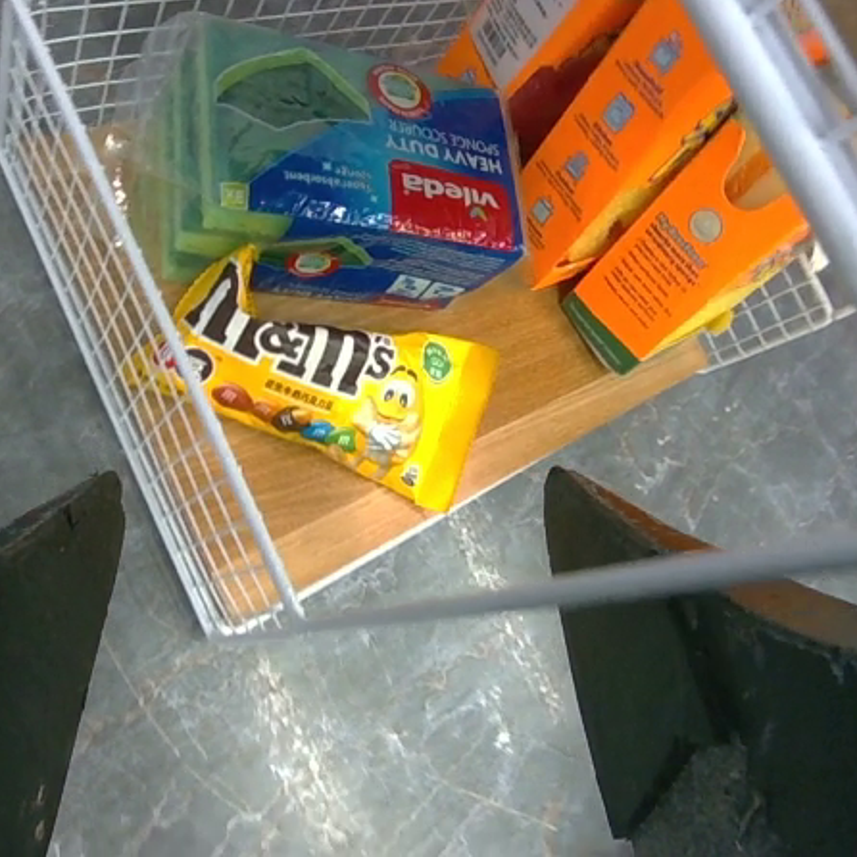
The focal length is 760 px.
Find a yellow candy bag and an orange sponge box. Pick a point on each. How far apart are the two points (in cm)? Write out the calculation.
Yellow candy bag: at (383, 404), depth ≈ 27.2 cm
Orange sponge box: at (658, 97), depth ≈ 26.5 cm
Difference in the image plane ≈ 14.6 cm
Depth difference = 27.2 − 26.5 = 0.7 cm
Distance = √(difference in the image plane² + depth difference²) = √(14.6² + 0.7²) = 14.6 cm
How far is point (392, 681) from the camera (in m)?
0.285
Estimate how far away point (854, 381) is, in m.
0.473
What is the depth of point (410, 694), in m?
0.286
